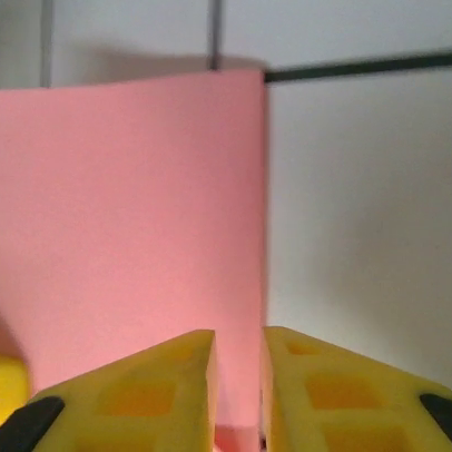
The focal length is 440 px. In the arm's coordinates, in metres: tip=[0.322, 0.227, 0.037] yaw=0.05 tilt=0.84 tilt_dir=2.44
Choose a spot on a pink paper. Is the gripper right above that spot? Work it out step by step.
Pink paper: pixel (118, 195)
Spot straight below the gripper: (299, 328)
Offset right in the image ≈ -0.050 m
Offset up in the image ≈ 0.037 m
Image right, in the arm's axes = (cos(yaw), sin(yaw)) = (cos(0.05), sin(0.05)) = (0.999, 0.050)
Image up, in the arm's axes = (-sin(yaw), cos(yaw)) = (-0.050, 0.999)
Move = offset right × image right + offset up × image up = -0.050 × (0.999, 0.050) + 0.037 × (-0.050, 0.999) = (-0.052, 0.034) m
Goal = tip + move = (0.322, 0.227) + (-0.052, 0.034) = (0.270, 0.261) m
Length of the move = √((-0.052)² + 0.034²) = 0.062 m
Lined up (within 0.02 m)? 0.062 ≥ 0.02, so no
